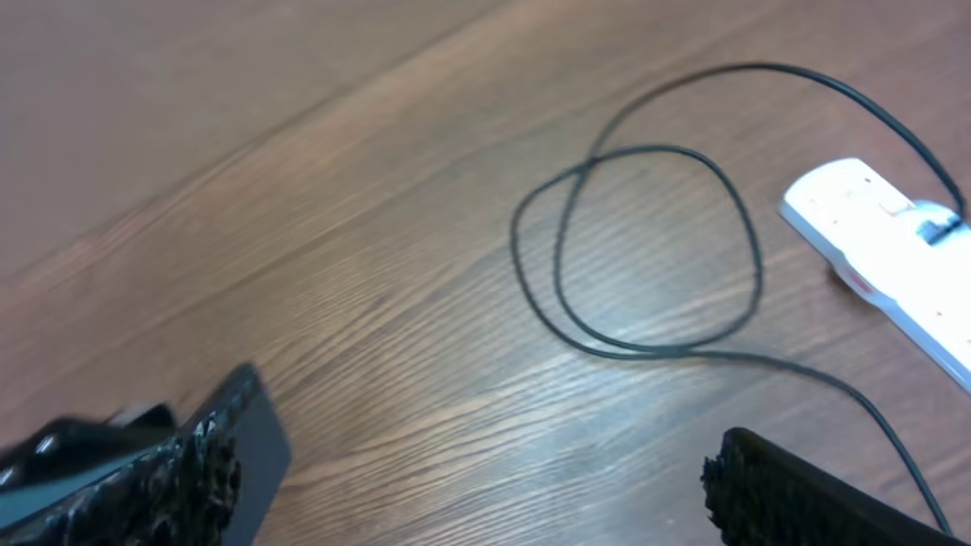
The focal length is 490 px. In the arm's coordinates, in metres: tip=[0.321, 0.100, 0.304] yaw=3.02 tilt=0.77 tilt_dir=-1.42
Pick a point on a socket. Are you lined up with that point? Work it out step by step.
Socket: pixel (895, 258)
Going straight down, the gripper lands at: (581, 433)
Gap right in the picture ≈ 0.207 m
Gap up in the picture ≈ 0.109 m
Picture right, in the arm's axes = (cos(yaw), sin(yaw)) = (cos(3.02), sin(3.02)) = (-0.993, 0.121)
Picture up, in the arm's axes = (-sin(yaw), cos(yaw)) = (-0.121, -0.993)
Move = gap right × picture right + gap up × picture up = 0.207 × (-0.993, 0.121) + 0.109 × (-0.121, -0.993) = (-0.219, -0.083) m
Target = tip + move = (0.321, 0.100) + (-0.219, -0.083) = (0.102, 0.017) m
Length of the move = √((-0.219)² + (-0.083)²) = 0.234 m
Lined up (within 0.02 m)? 0.234 ≥ 0.02, so no
